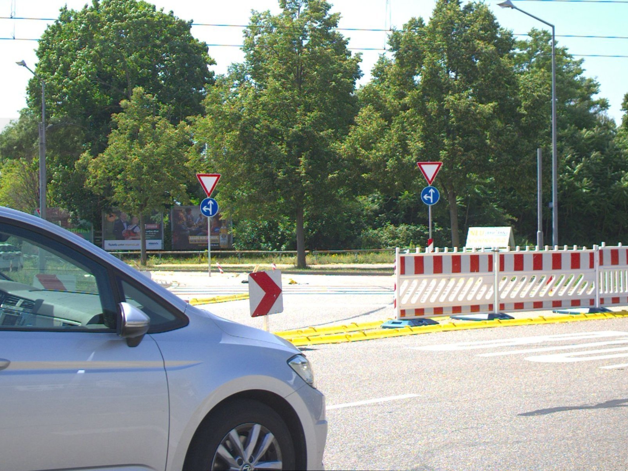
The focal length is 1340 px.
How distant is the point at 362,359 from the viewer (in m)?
14.4

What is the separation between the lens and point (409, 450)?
875 cm

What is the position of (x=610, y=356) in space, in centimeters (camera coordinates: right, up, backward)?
(329, -133, -1500)

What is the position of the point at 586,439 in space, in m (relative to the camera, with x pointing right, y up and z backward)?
(1.87, -1.39, -9.25)

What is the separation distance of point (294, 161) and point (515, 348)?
141 feet

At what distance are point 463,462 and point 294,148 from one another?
49895 mm

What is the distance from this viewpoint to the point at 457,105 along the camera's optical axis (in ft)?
179

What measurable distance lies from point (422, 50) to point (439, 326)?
38824 mm

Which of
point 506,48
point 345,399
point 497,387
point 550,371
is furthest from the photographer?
point 506,48

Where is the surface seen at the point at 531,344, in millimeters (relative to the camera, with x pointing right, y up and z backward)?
(2621, -1304, -16245)

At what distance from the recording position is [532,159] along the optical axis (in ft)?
176

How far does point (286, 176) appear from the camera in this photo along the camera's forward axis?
192 ft

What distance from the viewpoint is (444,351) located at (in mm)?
15242

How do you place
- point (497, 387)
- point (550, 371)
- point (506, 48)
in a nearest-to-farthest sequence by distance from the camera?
point (497, 387) → point (550, 371) → point (506, 48)

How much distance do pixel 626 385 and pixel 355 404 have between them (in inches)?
114

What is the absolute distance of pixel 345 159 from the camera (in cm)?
5901

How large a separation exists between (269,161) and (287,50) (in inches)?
296

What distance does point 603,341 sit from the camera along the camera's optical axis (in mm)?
16708

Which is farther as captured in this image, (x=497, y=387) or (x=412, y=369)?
(x=412, y=369)

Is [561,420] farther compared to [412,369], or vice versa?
[412,369]

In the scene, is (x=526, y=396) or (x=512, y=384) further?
(x=512, y=384)

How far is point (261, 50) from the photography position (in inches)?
2397

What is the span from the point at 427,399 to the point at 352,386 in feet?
3.34
